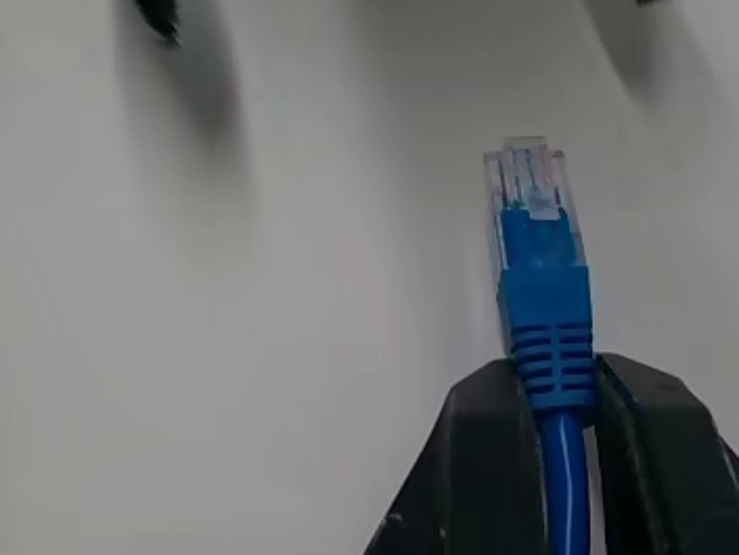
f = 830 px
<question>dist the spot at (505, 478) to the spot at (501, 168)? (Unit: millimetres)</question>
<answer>66 millimetres.</answer>
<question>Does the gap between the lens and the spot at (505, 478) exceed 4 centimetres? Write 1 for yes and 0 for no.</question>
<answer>1</answer>
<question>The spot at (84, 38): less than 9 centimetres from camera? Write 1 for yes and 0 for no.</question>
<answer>0</answer>
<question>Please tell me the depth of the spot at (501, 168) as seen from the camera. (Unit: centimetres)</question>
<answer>12 centimetres.</answer>
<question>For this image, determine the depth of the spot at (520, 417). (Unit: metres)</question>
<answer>0.08 metres.</answer>
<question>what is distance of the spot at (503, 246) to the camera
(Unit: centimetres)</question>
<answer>10 centimetres.</answer>
